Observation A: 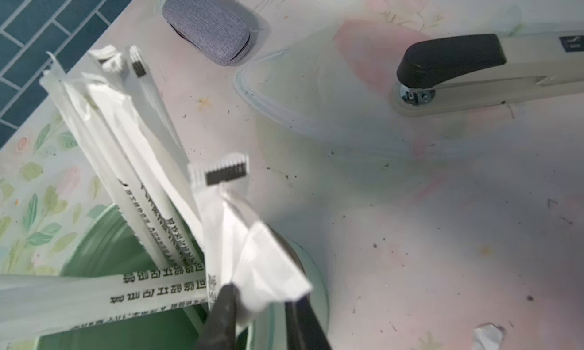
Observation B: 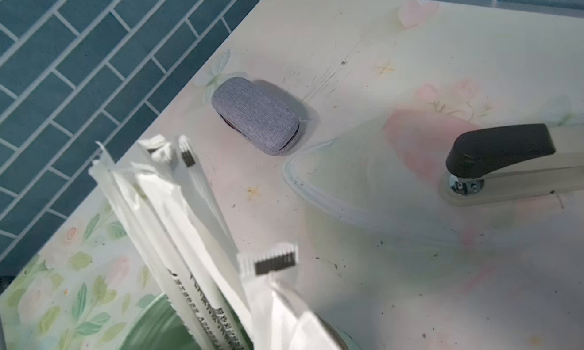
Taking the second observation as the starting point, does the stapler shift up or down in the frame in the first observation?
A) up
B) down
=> A
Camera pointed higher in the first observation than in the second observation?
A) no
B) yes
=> A
